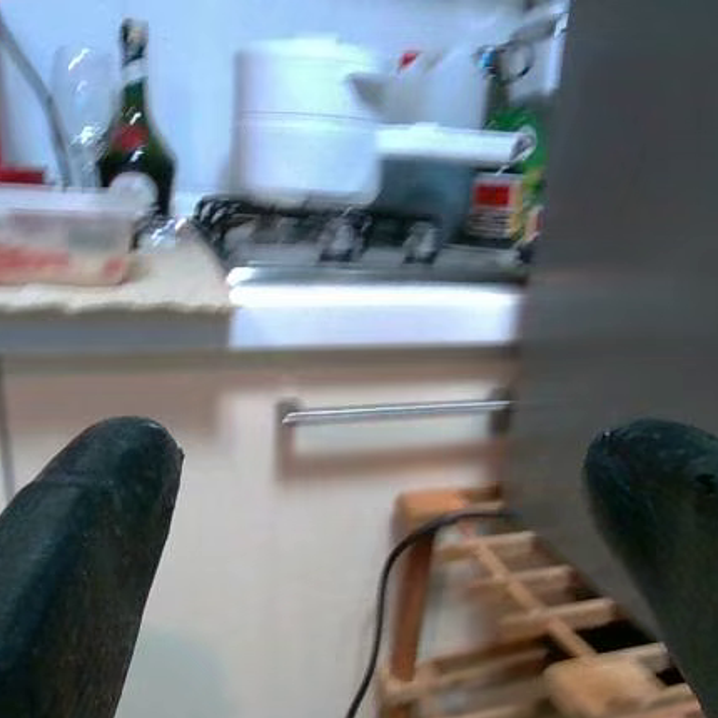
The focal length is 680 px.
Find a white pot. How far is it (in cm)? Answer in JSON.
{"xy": [301, 141], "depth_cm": 77.3}
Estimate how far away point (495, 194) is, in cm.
86.6
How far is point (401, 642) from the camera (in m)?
0.600
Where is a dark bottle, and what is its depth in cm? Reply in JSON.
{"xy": [137, 124], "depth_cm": 82.8}
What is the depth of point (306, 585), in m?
0.575
